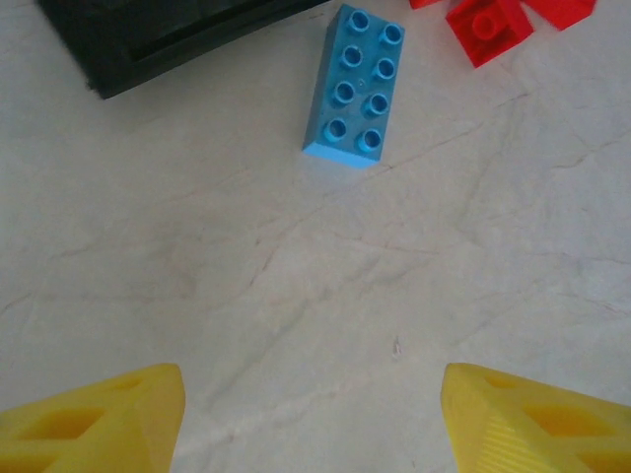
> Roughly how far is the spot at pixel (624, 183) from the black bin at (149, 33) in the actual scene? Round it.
roughly 0.28 m
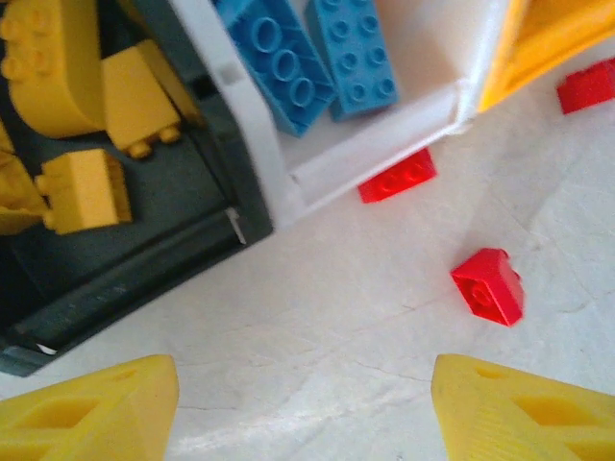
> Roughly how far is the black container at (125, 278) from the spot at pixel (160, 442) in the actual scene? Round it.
roughly 0.08 m
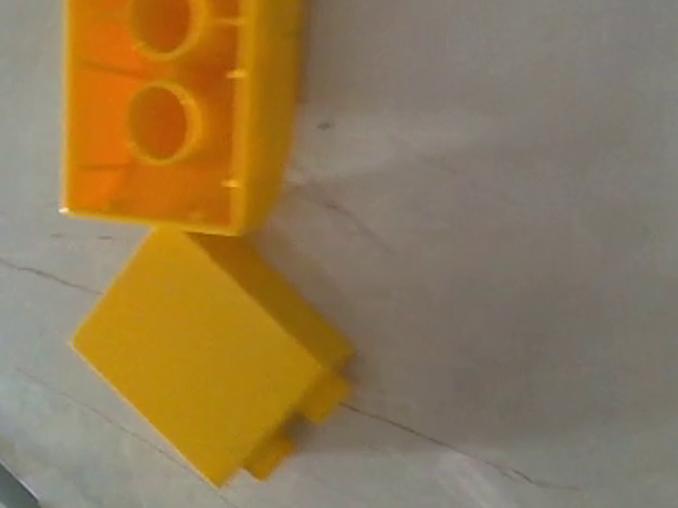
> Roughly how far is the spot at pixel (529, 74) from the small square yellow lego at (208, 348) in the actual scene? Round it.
roughly 0.07 m
